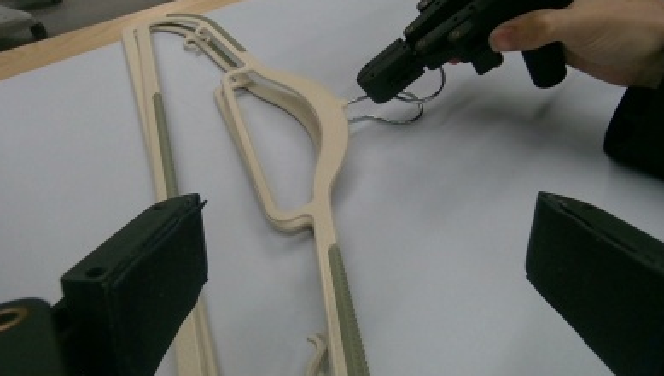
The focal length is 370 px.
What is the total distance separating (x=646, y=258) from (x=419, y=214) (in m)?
0.161

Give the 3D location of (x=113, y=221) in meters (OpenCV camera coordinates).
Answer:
(-0.127, 0.019, 0.211)

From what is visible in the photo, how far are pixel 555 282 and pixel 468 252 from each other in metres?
0.128

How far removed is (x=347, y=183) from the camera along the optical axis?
240 millimetres

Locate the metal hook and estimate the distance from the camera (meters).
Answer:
[393, 111], 0.293 meters

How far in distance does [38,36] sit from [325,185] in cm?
178.8

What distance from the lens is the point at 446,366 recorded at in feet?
0.553

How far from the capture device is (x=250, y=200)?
0.743ft

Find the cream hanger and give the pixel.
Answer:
[302,141]

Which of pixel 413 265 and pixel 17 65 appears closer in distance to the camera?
pixel 413 265

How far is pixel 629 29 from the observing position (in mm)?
232

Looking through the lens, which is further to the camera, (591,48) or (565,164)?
(565,164)

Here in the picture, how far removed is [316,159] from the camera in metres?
0.248

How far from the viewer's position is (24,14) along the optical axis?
138.2cm

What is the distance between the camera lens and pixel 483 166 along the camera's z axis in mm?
257

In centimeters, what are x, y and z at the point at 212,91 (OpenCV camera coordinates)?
(-9.7, -7.9, 29.8)

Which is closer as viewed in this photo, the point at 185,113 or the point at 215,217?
the point at 215,217

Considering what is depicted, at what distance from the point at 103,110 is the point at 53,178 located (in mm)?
71

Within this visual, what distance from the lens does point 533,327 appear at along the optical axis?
0.183 meters
